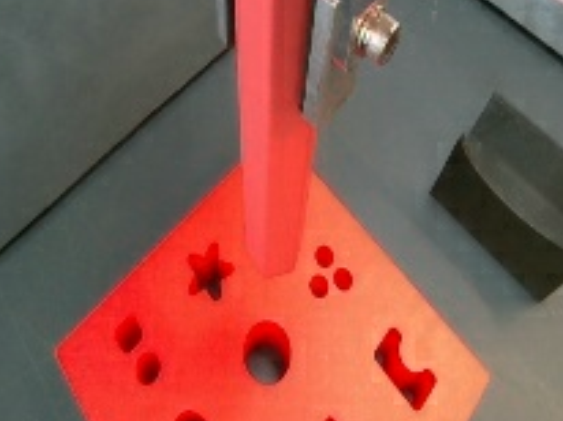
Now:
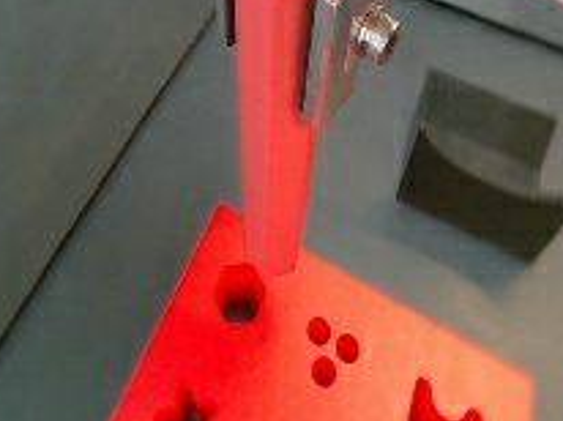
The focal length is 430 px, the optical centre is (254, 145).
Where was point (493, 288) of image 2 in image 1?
[494, 304]
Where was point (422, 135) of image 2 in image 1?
[460, 145]
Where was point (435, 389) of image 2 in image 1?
[404, 342]
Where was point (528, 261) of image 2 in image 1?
[536, 297]
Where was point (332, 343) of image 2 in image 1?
[331, 269]
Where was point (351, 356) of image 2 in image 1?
[343, 285]
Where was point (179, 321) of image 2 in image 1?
[221, 201]
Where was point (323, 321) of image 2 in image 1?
[330, 251]
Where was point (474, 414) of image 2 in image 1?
[430, 374]
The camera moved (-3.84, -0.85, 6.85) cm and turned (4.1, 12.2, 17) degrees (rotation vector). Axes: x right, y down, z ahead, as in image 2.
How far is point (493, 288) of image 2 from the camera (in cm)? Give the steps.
Match in image 1: (494, 304)
Lens distortion: small, but non-square pixels can throw off triangulation
Depth by eye ≈ 35.2 cm
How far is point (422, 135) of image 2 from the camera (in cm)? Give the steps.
Match in image 1: (460, 145)
Lens distortion: small
Without the rotation = (460, 145) rotated by (-4.1, -12.2, -17) degrees = (354, 131)
Disparity in x = 354 − 422 = -68 px
Pixels from centre = 354 − 254 = 100 px
Depth = (focal length × move right − pixels from centre × move ahead) / disparity = (430 × (-3.84) − 100 × 6.85) / (-68) = (-1651.2 − 685) / (-68) = -2336.2 / (-68) = 34.4 cm
